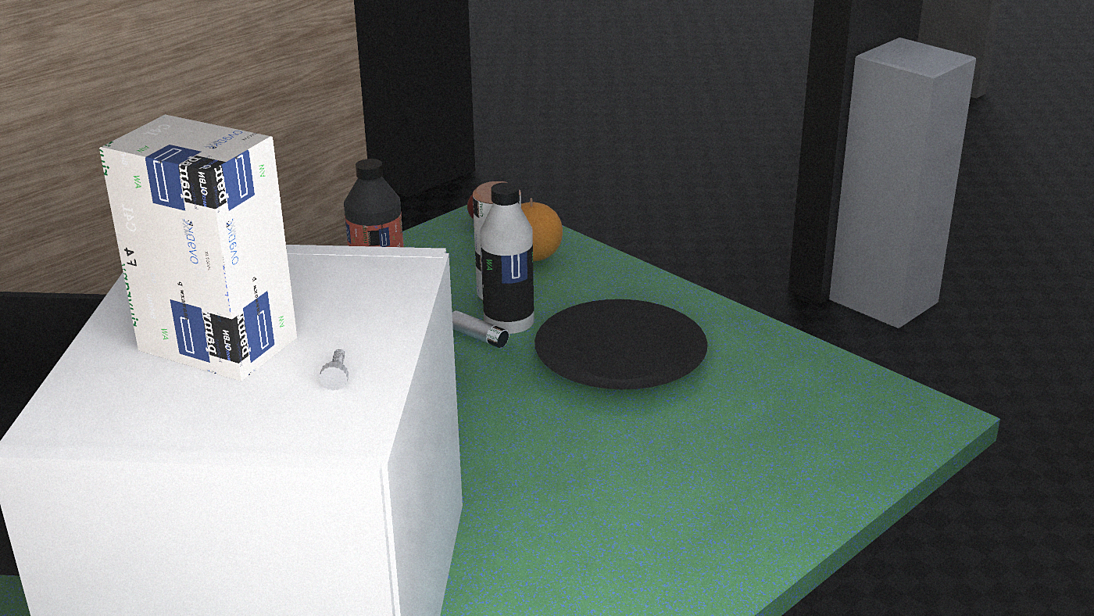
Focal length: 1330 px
How wide is the box at <201, 243>, for grasping purposes, in metres? about 0.112 m
What is the longest dimension of the box at <201, 243>, in metres? about 0.175 m
What's the z-distance of the box at <201, 243> from the camera, in metres? about 0.872 m
